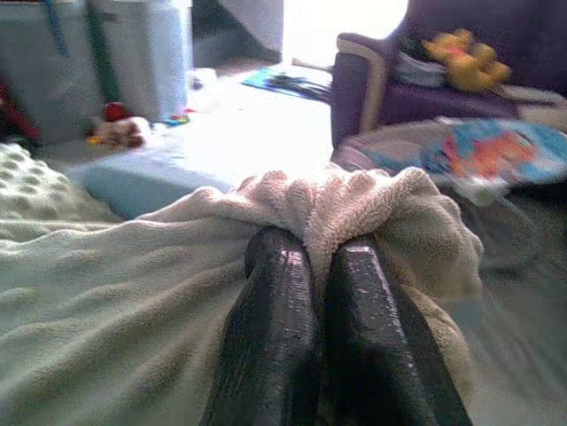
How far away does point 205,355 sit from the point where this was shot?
I'd estimate 8.7 cm.
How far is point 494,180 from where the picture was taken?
That's 96.6 cm.
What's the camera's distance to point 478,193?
Close to 96.1 cm.
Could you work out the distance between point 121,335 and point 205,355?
About 2.1 cm, straight-line.
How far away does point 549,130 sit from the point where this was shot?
It's about 110.0 cm away.
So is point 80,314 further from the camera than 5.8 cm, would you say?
Yes.
